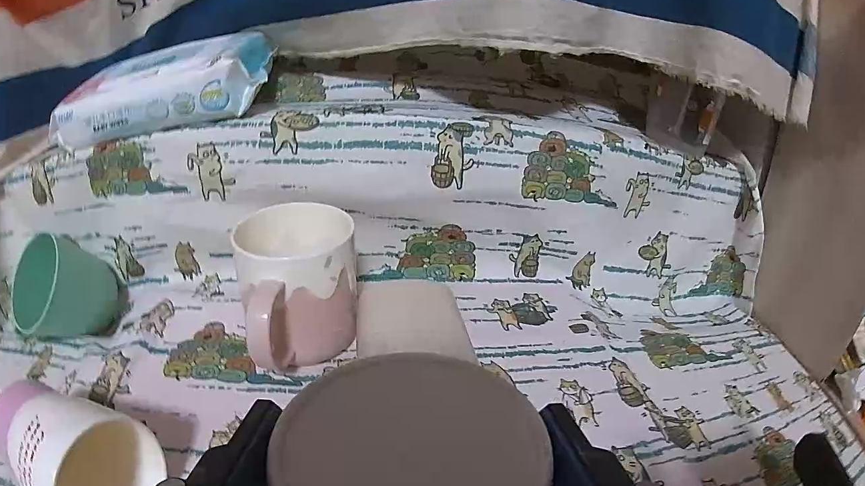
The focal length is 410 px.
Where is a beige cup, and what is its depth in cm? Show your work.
Location: (415, 321)
Opposite edges: (357, 317), (465, 322)
Size in pixels = √((465 − 357)² + (322 − 317)²) = 108 px
Physical size ≈ 6.2 cm
Distance from the camera = focal length × physical size ÷ size in pixels = 410 × 6.2 ÷ 108 = 23.5 cm
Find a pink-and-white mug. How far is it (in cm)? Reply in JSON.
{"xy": [295, 294], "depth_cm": 24.1}
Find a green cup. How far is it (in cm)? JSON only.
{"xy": [59, 287], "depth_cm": 24.6}
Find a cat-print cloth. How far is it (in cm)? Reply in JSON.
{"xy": [642, 334], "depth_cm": 34.1}
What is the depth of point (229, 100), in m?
0.274
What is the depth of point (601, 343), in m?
0.316
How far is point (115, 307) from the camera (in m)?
0.319
